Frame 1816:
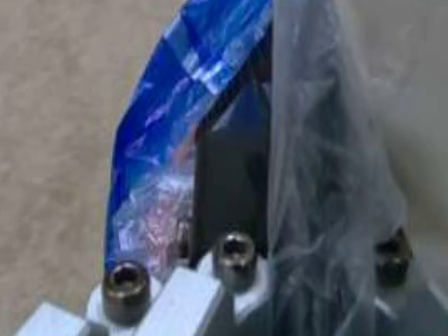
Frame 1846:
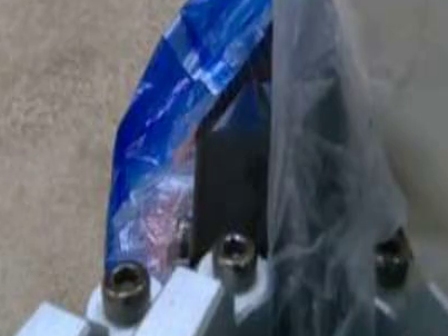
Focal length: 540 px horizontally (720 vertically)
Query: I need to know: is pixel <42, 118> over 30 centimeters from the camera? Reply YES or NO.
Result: YES.
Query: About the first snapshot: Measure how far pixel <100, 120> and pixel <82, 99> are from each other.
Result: Around 2.6 centimeters.
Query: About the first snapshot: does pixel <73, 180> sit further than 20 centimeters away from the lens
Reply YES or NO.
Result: YES.
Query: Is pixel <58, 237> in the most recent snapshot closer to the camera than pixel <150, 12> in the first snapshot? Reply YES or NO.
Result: YES.
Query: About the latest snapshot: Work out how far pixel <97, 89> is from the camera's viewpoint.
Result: Around 55.7 centimeters.
